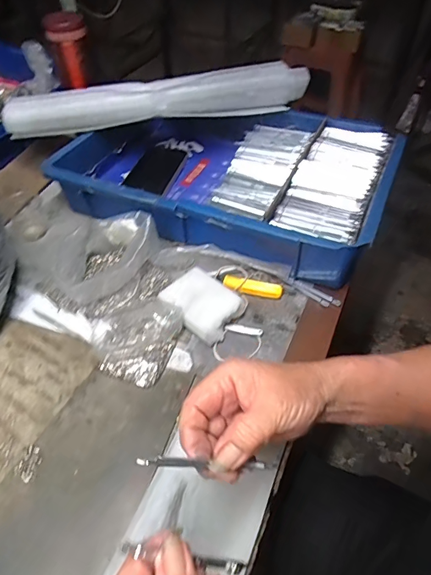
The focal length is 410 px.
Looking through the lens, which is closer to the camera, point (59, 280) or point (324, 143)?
point (59, 280)

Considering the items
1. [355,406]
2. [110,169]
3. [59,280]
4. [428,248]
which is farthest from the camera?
[428,248]

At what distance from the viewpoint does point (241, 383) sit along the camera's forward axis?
26.8 cm

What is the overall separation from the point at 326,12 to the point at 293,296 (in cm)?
133.8

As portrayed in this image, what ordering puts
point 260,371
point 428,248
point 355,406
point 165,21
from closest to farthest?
1. point 260,371
2. point 355,406
3. point 428,248
4. point 165,21

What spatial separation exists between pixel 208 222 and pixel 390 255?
1054mm

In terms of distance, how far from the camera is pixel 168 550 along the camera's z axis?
0.704ft

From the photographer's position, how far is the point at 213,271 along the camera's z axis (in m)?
0.498

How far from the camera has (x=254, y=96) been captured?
58.6cm

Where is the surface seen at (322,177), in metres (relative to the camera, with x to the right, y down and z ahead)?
(0.135, -0.140, 0.516)

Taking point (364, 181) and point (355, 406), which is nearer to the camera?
point (355, 406)

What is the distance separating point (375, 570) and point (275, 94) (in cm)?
57.4

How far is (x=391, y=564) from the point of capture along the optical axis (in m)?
0.269

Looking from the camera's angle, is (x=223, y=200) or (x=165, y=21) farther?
(x=165, y=21)

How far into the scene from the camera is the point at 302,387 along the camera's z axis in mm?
270

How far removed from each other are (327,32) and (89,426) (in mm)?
1504

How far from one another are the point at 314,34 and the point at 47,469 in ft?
5.178

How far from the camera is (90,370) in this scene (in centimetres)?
41.6

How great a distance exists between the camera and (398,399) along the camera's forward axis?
1.011 feet

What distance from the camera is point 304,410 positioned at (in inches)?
10.35

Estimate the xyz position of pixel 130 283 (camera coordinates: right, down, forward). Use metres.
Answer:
(-0.099, -0.004, 0.471)

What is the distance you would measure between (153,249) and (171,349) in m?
0.129

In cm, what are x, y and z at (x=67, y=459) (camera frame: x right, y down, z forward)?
(-13.0, 15.1, 35.9)
